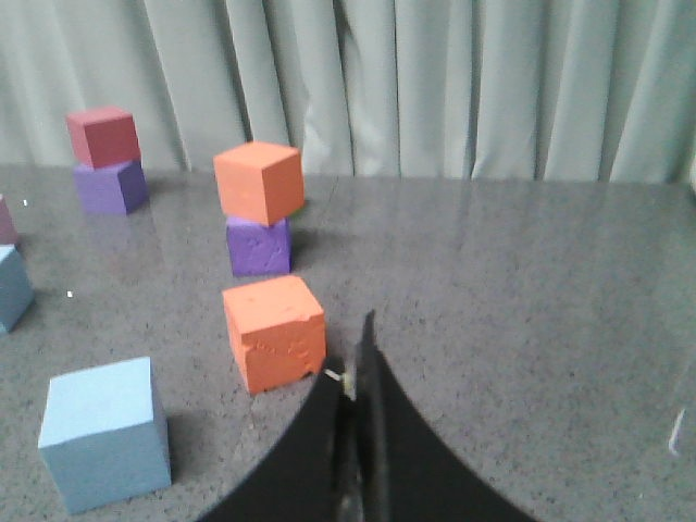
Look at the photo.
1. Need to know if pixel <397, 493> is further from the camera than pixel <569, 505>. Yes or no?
No
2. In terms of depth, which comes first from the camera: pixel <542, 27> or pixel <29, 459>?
Pixel <29, 459>
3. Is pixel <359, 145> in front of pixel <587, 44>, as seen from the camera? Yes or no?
No
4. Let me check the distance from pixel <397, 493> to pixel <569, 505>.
Around 30.9 cm
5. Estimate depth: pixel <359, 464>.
Around 10.2 cm
